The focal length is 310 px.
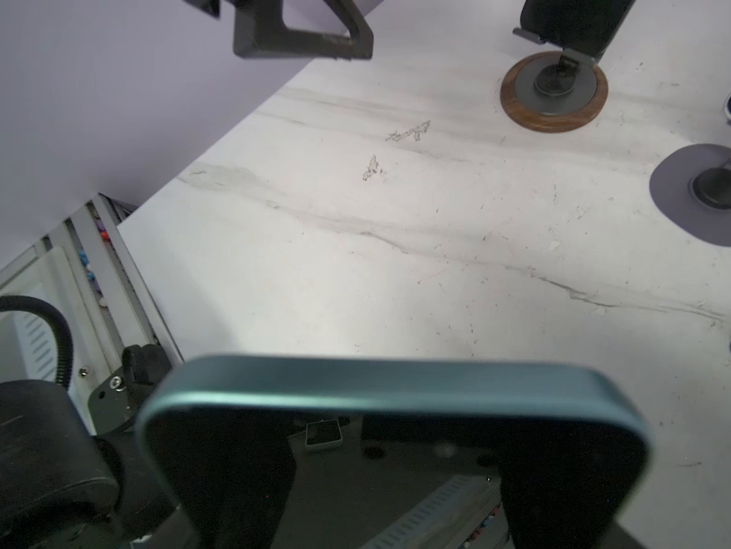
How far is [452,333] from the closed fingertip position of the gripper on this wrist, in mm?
154

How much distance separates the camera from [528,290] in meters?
0.232

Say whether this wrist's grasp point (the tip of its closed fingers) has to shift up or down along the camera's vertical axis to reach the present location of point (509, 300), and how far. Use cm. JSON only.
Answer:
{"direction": "up", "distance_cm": 2.9}

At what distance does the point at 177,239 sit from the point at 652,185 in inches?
17.46

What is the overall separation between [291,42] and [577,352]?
251 millimetres

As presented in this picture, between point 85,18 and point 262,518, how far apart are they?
1.375 feet

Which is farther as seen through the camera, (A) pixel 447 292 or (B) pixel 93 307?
(B) pixel 93 307

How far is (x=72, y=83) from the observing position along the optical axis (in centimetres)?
31.7

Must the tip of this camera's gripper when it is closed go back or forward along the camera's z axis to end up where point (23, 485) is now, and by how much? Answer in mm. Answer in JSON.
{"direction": "forward", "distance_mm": 40}

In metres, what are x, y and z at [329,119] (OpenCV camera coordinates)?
(-0.038, -0.162, 0.342)

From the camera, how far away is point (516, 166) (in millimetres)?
268

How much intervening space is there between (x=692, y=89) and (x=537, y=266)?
8.47 inches

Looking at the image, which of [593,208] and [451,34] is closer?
[593,208]

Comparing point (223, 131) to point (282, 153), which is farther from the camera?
point (223, 131)

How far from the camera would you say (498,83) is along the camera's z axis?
0.995 ft

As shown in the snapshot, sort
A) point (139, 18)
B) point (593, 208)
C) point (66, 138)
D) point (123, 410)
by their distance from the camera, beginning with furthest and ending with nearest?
point (66, 138)
point (139, 18)
point (123, 410)
point (593, 208)

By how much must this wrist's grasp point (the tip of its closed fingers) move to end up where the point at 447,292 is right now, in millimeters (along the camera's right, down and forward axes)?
(62, -34, 151)

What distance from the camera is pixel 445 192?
278 mm

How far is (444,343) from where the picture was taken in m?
0.235

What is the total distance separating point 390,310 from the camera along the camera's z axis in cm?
25.5

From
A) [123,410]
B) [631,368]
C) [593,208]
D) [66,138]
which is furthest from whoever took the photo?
[66,138]

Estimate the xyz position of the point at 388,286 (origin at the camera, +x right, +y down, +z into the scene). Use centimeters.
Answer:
(2.0, 0.9, 26.2)

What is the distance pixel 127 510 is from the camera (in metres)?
0.174

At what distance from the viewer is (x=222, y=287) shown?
0.994 feet

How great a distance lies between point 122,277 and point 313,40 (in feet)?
1.030

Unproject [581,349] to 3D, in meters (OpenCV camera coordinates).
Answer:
(0.154, 0.050, 0.210)

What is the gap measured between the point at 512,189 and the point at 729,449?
211 millimetres
